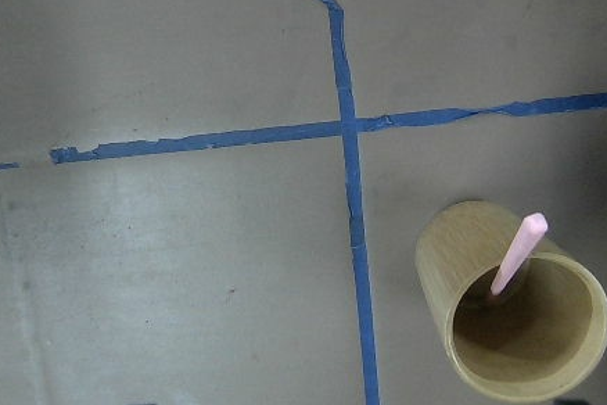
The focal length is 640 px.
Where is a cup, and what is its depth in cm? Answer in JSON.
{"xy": [524, 350], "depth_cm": 37.2}
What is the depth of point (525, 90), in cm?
42.6
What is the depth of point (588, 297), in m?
0.330
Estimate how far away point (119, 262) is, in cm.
45.9
